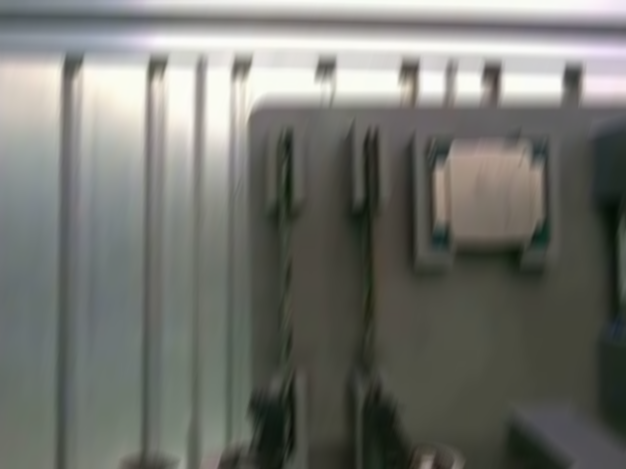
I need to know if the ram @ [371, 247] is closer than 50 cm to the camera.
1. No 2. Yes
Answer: 2. Yes
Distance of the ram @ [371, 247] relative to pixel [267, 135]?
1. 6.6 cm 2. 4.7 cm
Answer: 1. 6.6 cm
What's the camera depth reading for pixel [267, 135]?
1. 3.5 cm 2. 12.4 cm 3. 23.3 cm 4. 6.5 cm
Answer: 3. 23.3 cm
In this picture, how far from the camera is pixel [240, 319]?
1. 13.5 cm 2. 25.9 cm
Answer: 2. 25.9 cm
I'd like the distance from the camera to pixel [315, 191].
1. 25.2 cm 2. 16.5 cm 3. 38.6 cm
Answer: 1. 25.2 cm
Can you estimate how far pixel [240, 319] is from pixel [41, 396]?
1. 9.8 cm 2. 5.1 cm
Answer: 1. 9.8 cm
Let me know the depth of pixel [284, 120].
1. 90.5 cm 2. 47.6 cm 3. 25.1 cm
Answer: 3. 25.1 cm
